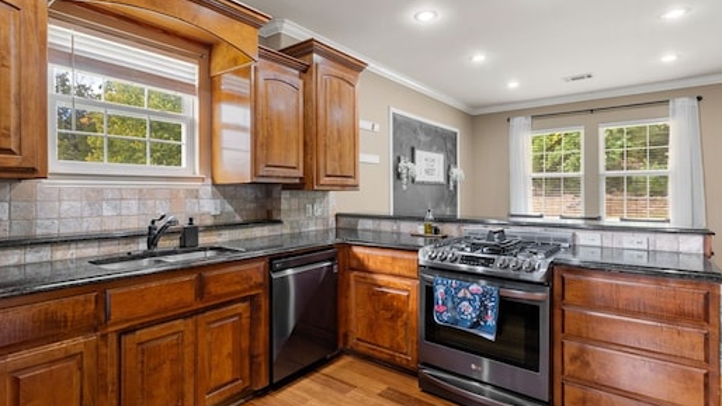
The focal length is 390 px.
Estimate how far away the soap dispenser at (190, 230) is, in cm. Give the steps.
Endpoints: (189, 217), (189, 248)
Real size: about 20.6 cm
Size in pixels = 248 - 217 = 31 px
Depth = focal length * real size / size in pixels = 390 * 20.6 / 31 = 259.2 cm
